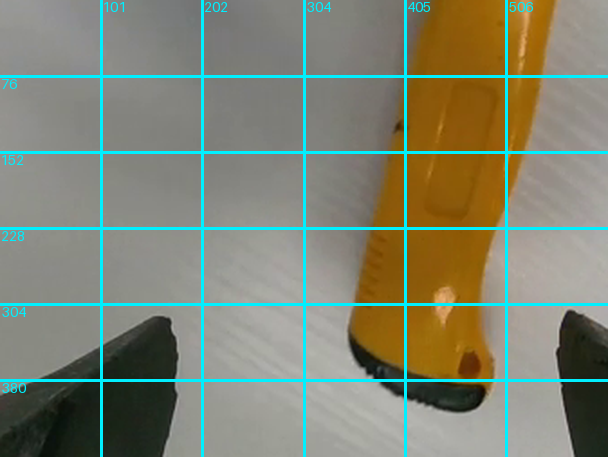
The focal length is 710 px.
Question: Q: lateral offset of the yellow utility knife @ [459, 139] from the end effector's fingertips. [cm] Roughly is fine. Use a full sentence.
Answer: The lateral move that lines the hand up with the yellow utility knife @ [459, 139] is 2 cm to the right.

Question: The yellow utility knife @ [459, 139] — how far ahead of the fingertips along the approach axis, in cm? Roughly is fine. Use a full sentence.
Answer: The approach-axis offset between the TCP and the yellow utility knife @ [459, 139] is 4 cm.

